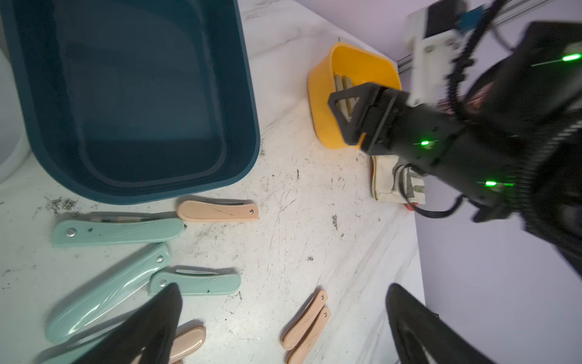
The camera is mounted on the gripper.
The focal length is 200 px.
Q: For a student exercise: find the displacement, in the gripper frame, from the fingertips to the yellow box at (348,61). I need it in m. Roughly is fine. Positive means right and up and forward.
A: 0.12, 0.10, 0.38
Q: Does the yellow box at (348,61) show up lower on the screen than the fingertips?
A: no
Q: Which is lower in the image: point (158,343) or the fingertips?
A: point (158,343)
